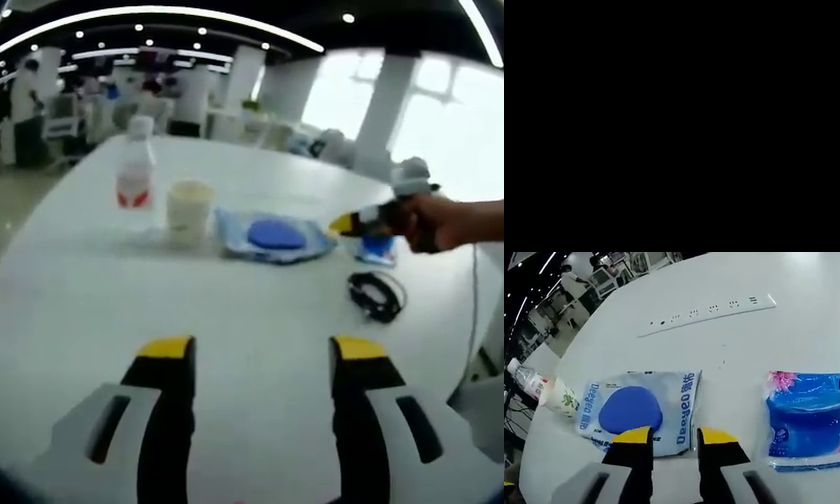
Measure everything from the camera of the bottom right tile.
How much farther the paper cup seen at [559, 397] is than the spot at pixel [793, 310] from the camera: 37 millimetres.
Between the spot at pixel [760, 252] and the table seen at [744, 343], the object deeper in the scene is the spot at pixel [760, 252].
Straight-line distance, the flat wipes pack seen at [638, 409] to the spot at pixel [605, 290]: 2864 millimetres.
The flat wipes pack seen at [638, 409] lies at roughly 198 millimetres from the camera.
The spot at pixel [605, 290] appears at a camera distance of 2283 millimetres.
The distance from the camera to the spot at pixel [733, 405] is 161 millimetres.
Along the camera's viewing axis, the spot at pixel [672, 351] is 252 millimetres out.
